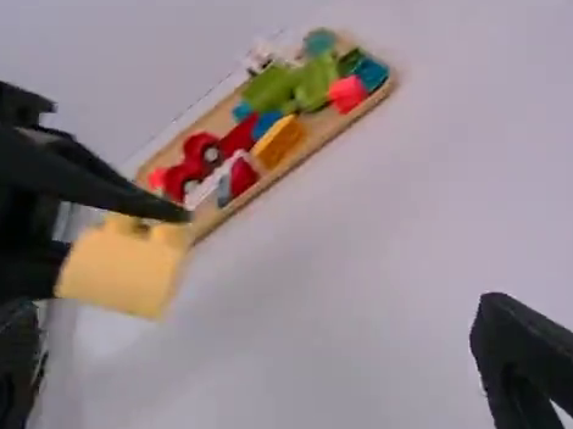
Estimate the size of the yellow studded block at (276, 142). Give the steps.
True span ≈ 6.4 cm
Edges: (258, 160), (300, 121)
Apparent span = √((300 − 258)² + (160 − 121)²) = 57 px
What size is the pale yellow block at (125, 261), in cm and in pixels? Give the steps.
True span ≈ 3.4 cm
Edges: (72, 249), (179, 274)
Apparent span = √((179 − 72)² + (274 − 249)²) = 110 px
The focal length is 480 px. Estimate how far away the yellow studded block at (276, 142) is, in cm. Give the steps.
Depth = focal length × true span ÷ apparent span = 480 × 6.4 ÷ 57 = 53.9 cm
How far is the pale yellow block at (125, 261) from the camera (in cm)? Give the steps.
Depth = focal length × true span ÷ apparent span = 480 × 3.4 ÷ 110 = 14.8 cm
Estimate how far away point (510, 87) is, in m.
0.405
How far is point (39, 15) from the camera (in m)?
0.750
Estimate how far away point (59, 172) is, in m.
0.167
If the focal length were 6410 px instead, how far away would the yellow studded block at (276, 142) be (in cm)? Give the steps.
Depth = focal length × true span ÷ apparent span = 6410 × 6.4 ÷ 57 = 719.7 cm
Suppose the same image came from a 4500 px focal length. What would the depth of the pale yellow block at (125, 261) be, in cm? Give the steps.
Depth = focal length × true span ÷ apparent span = 4500 × 3.4 ÷ 110 = 139.1 cm
